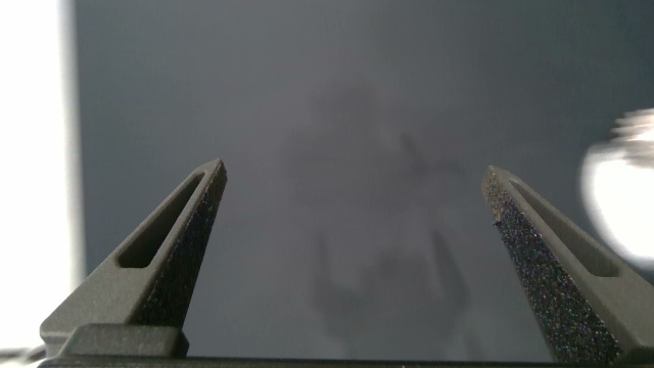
the point at (235, 144) observed depth (centimetres):
35.3
camera-nearest of the point at (413, 41) and the point at (472, 350):
point at (472, 350)
the point at (244, 312) camera distance (centimetres):
31.7
point-to-point distance the point at (472, 350)–the point at (209, 354) (centimetres):
23.8
distance from camera to the point at (449, 260) (centimetres):
29.1
